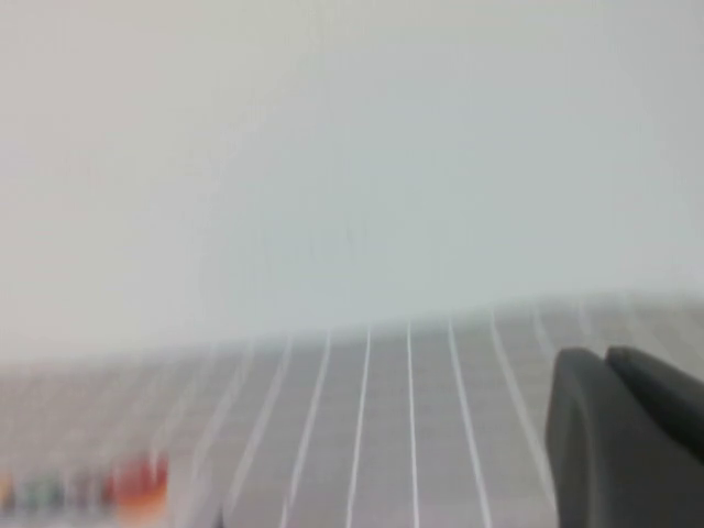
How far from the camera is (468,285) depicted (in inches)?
30.22

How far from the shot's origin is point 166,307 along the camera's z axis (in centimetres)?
80.8

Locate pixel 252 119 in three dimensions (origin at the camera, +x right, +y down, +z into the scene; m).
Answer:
(-0.097, -0.164, 0.716)

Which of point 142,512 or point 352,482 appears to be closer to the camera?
point 142,512

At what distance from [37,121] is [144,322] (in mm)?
259

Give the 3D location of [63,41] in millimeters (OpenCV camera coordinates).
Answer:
(-295, -243, 707)

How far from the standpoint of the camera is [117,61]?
70.9cm

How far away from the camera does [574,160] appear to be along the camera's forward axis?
707 millimetres

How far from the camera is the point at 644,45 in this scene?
2.166 feet

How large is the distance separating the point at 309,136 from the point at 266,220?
109 mm

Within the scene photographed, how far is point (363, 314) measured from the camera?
2.595ft

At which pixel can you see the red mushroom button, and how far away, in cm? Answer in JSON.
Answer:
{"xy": [138, 484], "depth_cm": 39.7}

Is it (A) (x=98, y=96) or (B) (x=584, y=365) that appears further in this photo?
(A) (x=98, y=96)

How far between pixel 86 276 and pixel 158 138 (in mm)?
199

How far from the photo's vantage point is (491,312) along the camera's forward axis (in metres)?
0.771

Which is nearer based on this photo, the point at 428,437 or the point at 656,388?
the point at 656,388

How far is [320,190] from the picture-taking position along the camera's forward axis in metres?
0.739

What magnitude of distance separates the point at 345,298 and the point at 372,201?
0.123 metres
